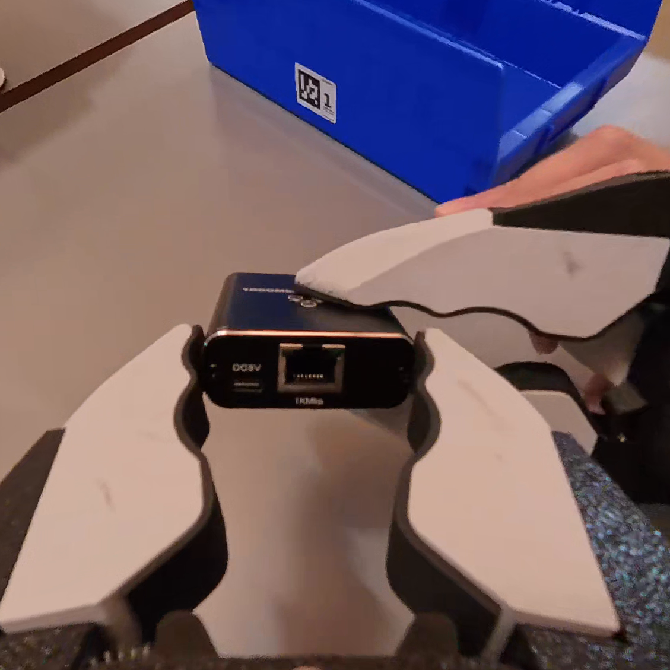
Question: Please tell me the depth of the blue bin @ column 356, row 48 as seen from the camera.
Answer: 309mm

Question: Please tell me the depth of the table @ column 17, row 264 as seen from the camera.
Answer: 295mm

Question: Please tell me the depth of the switch @ column 304, row 372 as seen from the camera.
Answer: 119mm

